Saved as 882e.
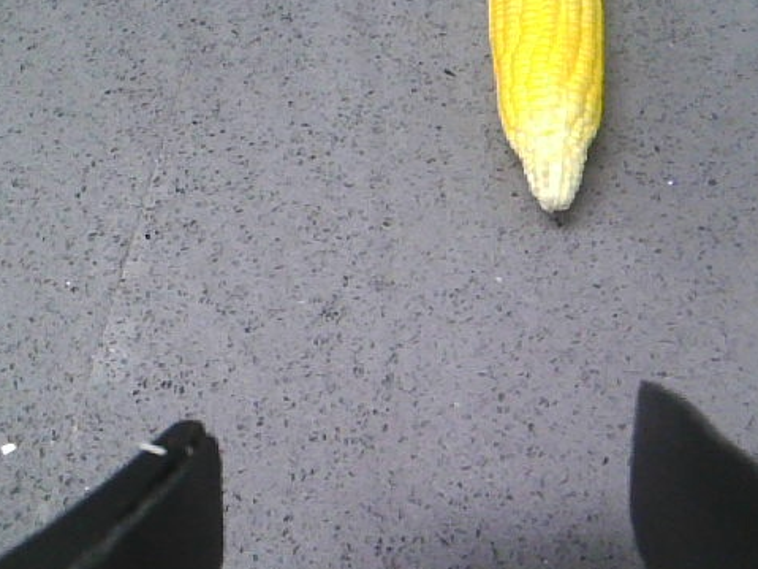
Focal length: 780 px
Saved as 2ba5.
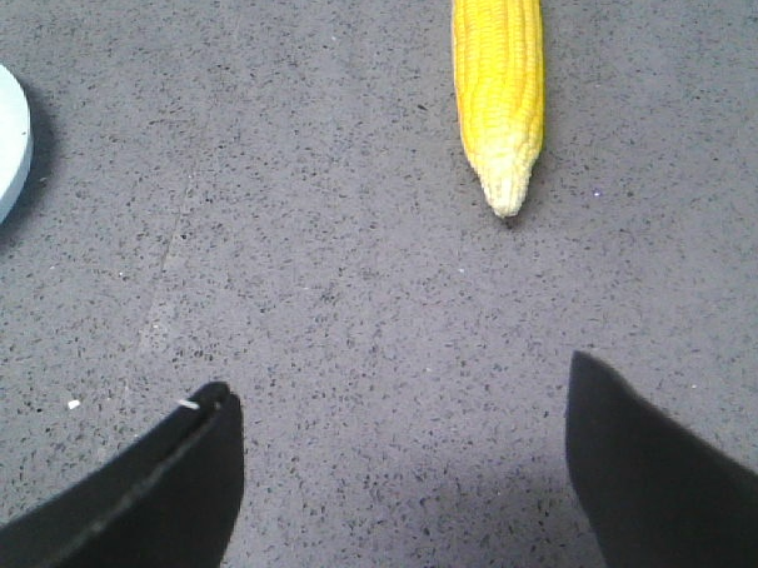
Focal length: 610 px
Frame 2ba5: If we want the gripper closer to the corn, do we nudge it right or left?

Right

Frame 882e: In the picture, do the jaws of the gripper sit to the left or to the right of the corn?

Left

